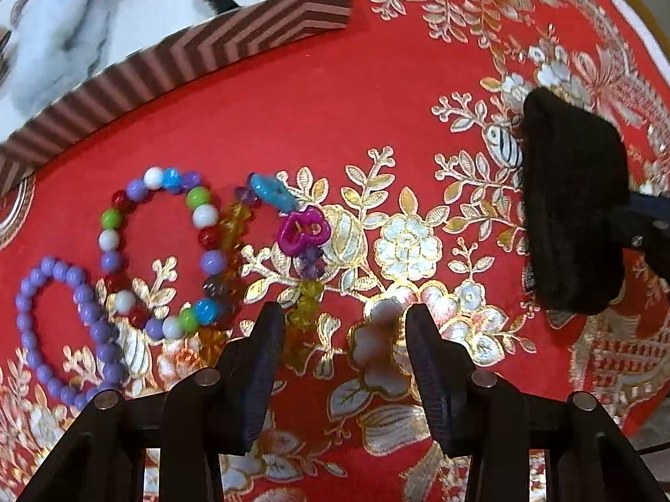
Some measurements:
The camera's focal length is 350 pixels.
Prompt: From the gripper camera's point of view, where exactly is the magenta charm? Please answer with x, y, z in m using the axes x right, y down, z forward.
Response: (-0.015, 0.000, 0.133)

